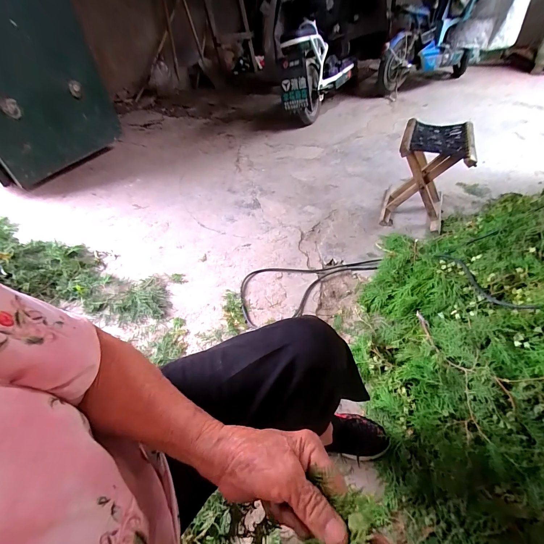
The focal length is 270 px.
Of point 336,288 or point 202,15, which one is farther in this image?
point 202,15

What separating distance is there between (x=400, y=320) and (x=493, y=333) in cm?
24.4

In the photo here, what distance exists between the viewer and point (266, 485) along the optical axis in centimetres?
20.5

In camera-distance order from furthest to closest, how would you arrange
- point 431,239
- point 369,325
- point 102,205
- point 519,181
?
point 102,205
point 519,181
point 431,239
point 369,325

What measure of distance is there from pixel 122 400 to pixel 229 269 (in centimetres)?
86.3

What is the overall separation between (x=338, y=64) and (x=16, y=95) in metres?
2.086

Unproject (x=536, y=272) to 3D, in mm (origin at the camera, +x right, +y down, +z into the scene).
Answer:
(660, 1, 686)

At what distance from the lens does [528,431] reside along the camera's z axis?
21.25 inches

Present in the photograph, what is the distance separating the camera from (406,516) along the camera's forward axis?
55.5cm

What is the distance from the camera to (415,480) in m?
0.578

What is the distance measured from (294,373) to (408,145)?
100.9 centimetres

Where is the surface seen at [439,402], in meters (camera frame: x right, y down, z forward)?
(0.382, 0.298, 0.627)

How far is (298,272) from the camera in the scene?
41.00 inches

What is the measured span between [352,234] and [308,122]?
4.191ft

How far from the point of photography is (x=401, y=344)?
31.14 inches

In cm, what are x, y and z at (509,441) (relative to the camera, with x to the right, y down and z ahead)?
(46.8, 33.3, 54.1)

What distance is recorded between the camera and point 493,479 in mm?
531

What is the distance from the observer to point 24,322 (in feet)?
0.698

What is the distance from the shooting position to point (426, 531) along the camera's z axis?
1.751 feet

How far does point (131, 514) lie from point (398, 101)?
9.764 feet

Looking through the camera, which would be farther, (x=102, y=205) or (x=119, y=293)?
(x=102, y=205)

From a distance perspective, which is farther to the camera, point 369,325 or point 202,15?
point 202,15

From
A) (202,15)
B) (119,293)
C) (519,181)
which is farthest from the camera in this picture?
(202,15)
